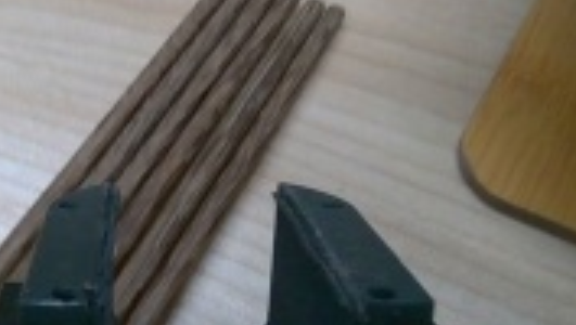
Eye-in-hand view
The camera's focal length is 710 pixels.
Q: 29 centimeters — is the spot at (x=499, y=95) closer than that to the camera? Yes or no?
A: yes
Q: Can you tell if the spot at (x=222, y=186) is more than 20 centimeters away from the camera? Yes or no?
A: no
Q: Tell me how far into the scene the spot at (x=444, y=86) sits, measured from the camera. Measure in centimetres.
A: 16.9
